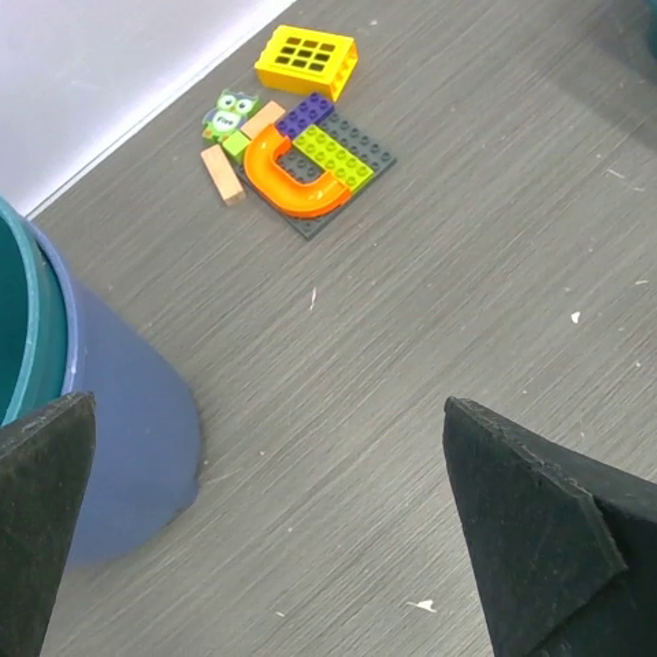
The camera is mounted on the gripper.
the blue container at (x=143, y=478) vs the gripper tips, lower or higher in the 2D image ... Lower.
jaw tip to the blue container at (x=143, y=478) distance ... 0.312 metres.
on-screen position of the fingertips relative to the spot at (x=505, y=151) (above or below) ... Below.
